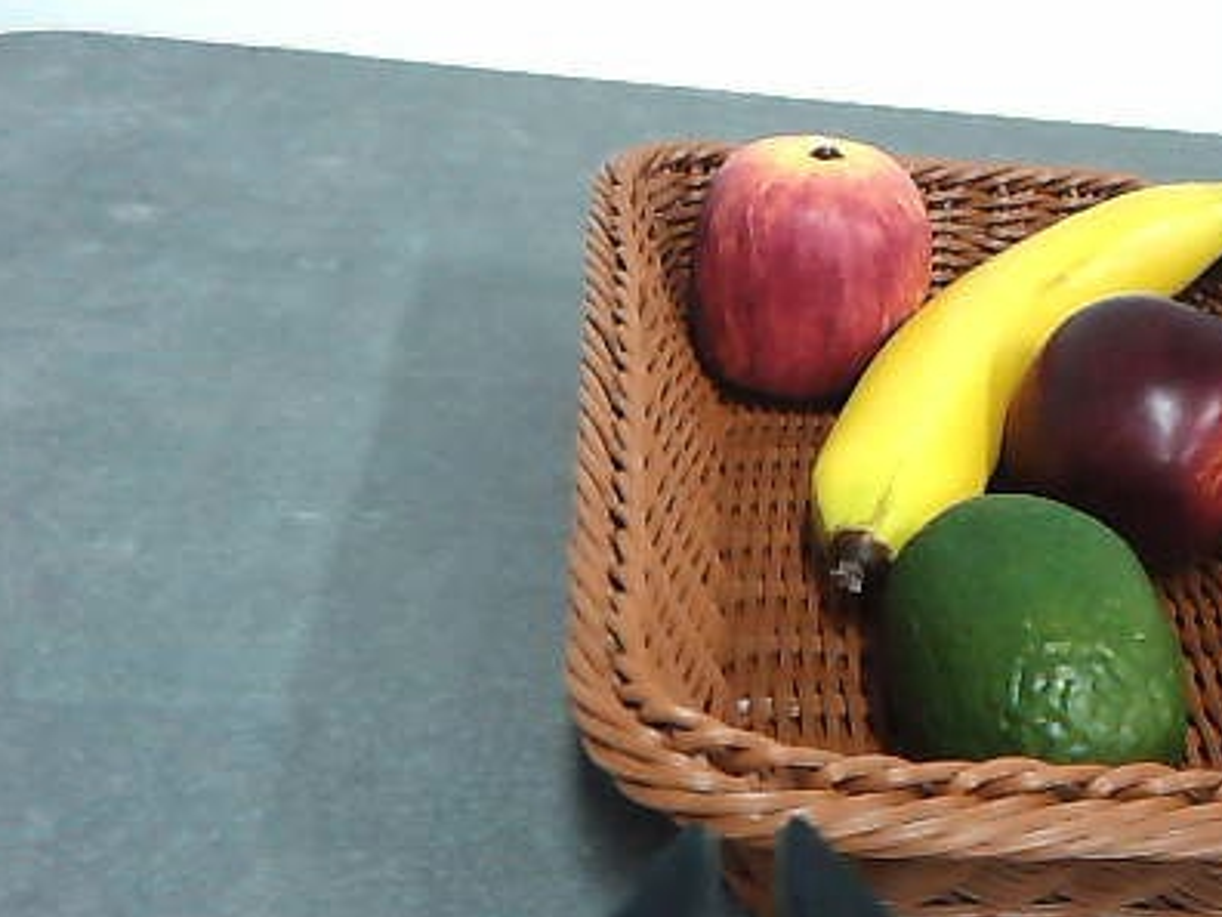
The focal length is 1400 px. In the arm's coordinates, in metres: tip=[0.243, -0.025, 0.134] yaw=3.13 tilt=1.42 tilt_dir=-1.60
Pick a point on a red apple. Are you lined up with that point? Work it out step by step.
Red apple: at (810, 260)
Where the gripper would land if lowered straight down: below the picture
Gap right in the picture ≈ 0.020 m
Gap up in the picture ≈ 0.273 m
Picture right, in the arm's axes = (cos(yaw), sin(yaw)) = (cos(3.13), sin(3.13)) = (-1.000, 0.012)
Picture up, in the arm's axes = (-sin(yaw), cos(yaw)) = (-0.012, -1.000)
Move = gap right × picture right + gap up × picture up = 0.020 × (-1.000, 0.012) + 0.273 × (-0.012, -1.000) = (-0.023, -0.273) m
Goal = tip + move = (0.243, -0.025) + (-0.023, -0.273) = (0.220, -0.298) m
Distance to move = √((-0.023)² + (-0.273)²) = 0.274 m
Lined up (within 0.02 m)? 0.274 ≥ 0.02, so no
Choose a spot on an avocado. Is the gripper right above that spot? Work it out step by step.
Avocado: at (1035, 634)
Where the gripper would land if lowered straight down: below the picture
Gap right in the picture ≈ 0.056 m
Gap up in the picture ≈ 0.117 m
Picture right, in the arm's axes = (cos(yaw), sin(yaw)) = (cos(3.13), sin(3.13)) = (-1.000, 0.012)
Picture up, in the arm's axes = (-sin(yaw), cos(yaw)) = (-0.012, -1.000)
Move = gap right × picture right + gap up × picture up = 0.056 × (-1.000, 0.012) + 0.117 × (-0.012, -1.000) = (-0.057, -0.116) m
Goal = tip + move = (0.243, -0.025) + (-0.057, -0.116) = (0.186, -0.141) m
Distance to move = √((-0.057)² + (-0.116)²) = 0.129 m
Lined up (within 0.02 m)? 0.129 ≥ 0.02, so no
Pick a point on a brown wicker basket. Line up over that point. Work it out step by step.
Brown wicker basket: at (668, 714)
Where the gripper would land if lowered straight down: below the picture
Gap right in the picture ≈ -0.009 m
Gap up in the picture ≈ 0.082 m
Picture right, in the arm's axes = (cos(yaw), sin(yaw)) = (cos(3.13), sin(3.13)) = (-1.000, 0.012)
Picture up, in the arm's axes = (-sin(yaw), cos(yaw)) = (-0.012, -1.000)
Move = gap right × picture right + gap up × picture up = -0.009 × (-1.000, 0.012) + 0.082 × (-0.012, -1.000) = (0.008, -0.082) m
Goal = tip + move = (0.243, -0.025) + (0.008, -0.082) = (0.251, -0.107) m
Distance to move = √(0.008² + (-0.082)²) = 0.082 m
Lined up before the move (within 0.02 m)? 0.082 ≥ 0.02, so no
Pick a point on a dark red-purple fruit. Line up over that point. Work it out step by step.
Dark red-purple fruit: at (1149, 418)
Where the gripper would land if lowered straight down: below the picture
Gap right in the picture ≈ 0.098 m
Gap up in the picture ≈ 0.204 m
Picture right, in the arm's axes = (cos(yaw), sin(yaw)) = (cos(3.13), sin(3.13)) = (-1.000, 0.012)
Picture up, in the arm's axes = (-sin(yaw), cos(yaw)) = (-0.012, -1.000)
Move = gap right × picture right + gap up × picture up = 0.098 × (-1.000, 0.012) + 0.204 × (-0.012, -1.000) = (-0.100, -0.203) m
Goal = tip + move = (0.243, -0.025) + (-0.100, -0.203) = (0.143, -0.228) m
Distance to move = √((-0.100)² + (-0.203)²) = 0.226 m
Lined up before the move (within 0.02 m)? 0.226 ≥ 0.02, so no
